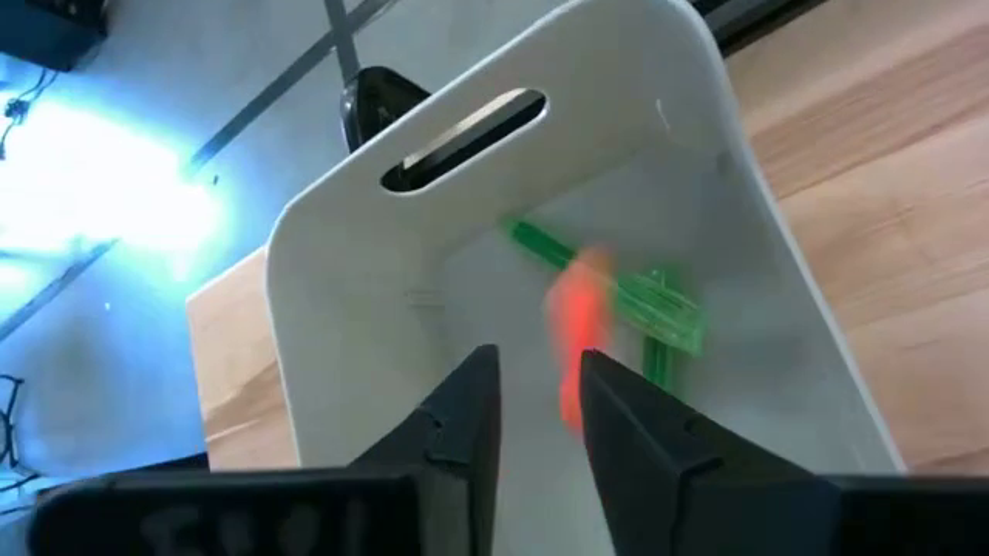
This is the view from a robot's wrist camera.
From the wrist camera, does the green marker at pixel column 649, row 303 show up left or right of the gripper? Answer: To grasp the green marker at pixel column 649, row 303, the jaws have to slide right.
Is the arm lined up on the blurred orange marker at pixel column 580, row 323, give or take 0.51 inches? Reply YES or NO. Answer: NO
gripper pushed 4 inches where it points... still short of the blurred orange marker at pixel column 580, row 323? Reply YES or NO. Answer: NO
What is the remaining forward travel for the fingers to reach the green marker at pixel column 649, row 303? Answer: Along the gripper's pointing direction, the green marker at pixel column 649, row 303 lies ahead of the fingertips by 2.3 inches.
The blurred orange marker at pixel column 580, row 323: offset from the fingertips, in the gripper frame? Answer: In the gripper's frame, the offset from the fingertips to the blurred orange marker at pixel column 580, row 323 is 0.7 inches to the right, 0.8 inches down and 2.7 inches forward.
